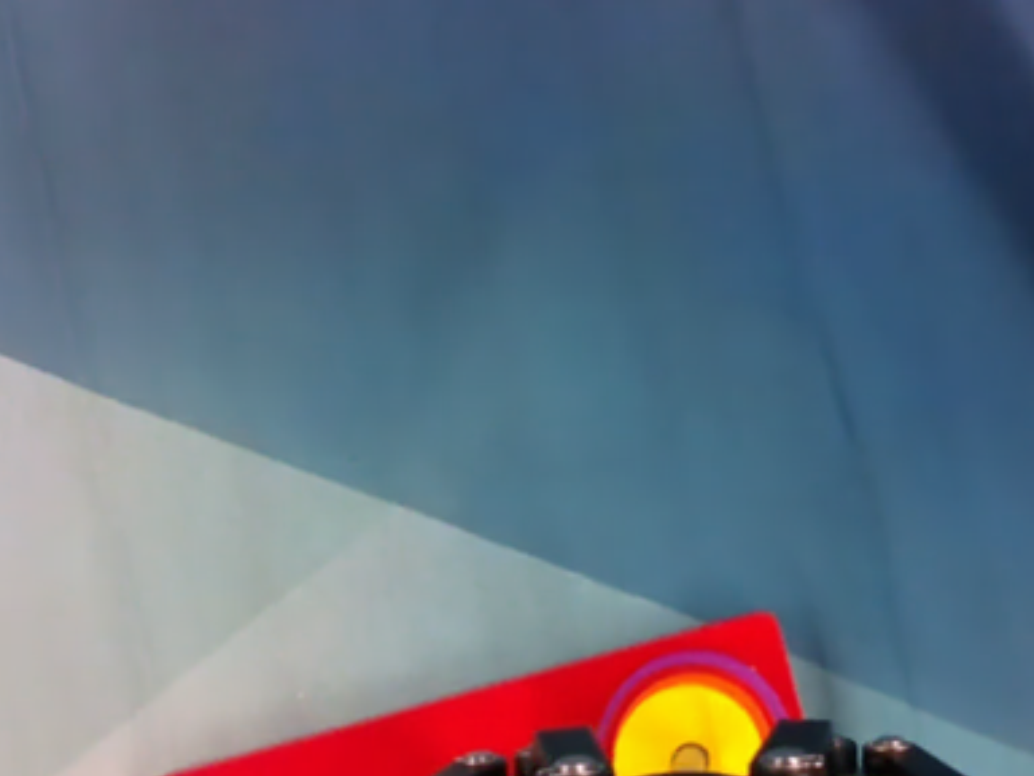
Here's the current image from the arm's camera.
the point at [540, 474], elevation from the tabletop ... 0 mm
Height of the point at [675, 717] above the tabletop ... 40 mm
